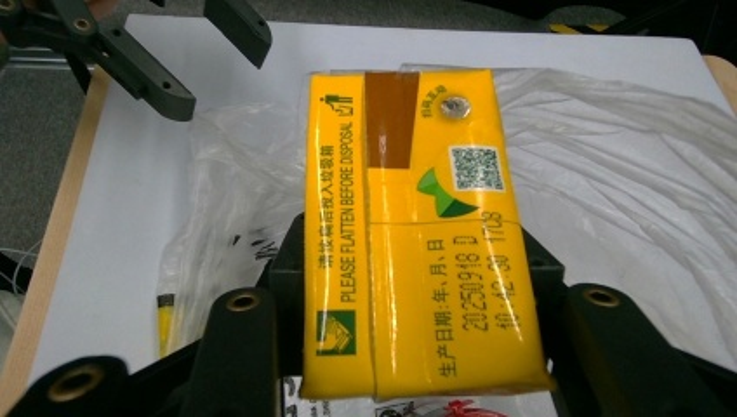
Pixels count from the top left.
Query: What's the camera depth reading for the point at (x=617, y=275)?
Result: About 250 mm.
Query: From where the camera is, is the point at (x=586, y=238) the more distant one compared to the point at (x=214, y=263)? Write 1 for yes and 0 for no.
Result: 1
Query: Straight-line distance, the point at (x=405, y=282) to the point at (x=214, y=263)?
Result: About 149 mm.
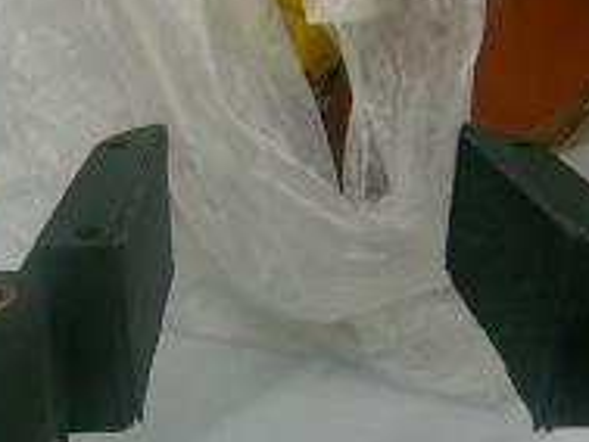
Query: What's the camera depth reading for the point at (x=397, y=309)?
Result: About 174 mm.
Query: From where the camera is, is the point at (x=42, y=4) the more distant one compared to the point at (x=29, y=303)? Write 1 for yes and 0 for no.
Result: 1
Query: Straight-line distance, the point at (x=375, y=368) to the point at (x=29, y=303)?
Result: About 114 mm.
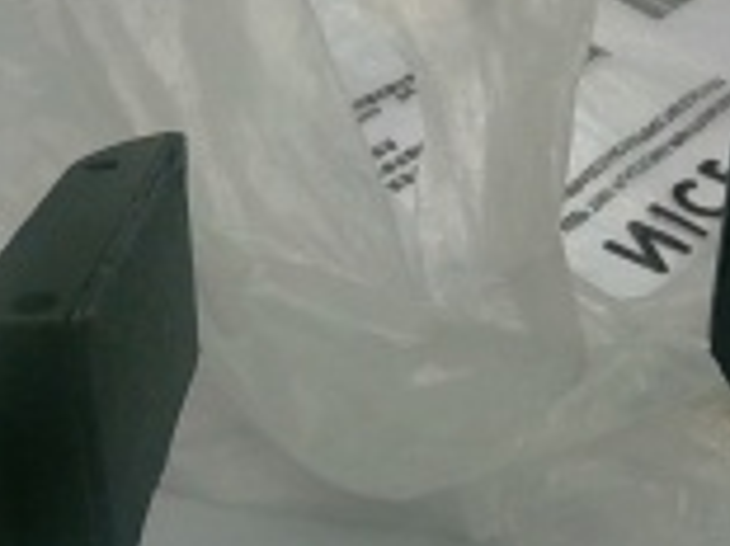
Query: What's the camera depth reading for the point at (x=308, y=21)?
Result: About 162 mm.
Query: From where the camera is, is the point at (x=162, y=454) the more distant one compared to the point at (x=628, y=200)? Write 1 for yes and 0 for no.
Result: 0
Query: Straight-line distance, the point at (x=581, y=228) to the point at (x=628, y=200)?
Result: About 17 mm.
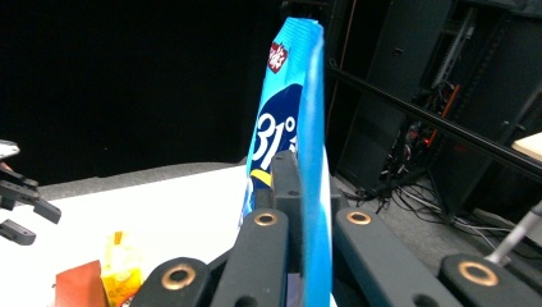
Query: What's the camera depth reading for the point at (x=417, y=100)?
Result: About 1650 mm.
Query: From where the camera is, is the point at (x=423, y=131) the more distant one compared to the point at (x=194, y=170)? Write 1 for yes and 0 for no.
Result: 1
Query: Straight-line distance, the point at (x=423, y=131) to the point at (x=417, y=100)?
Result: About 262 mm.
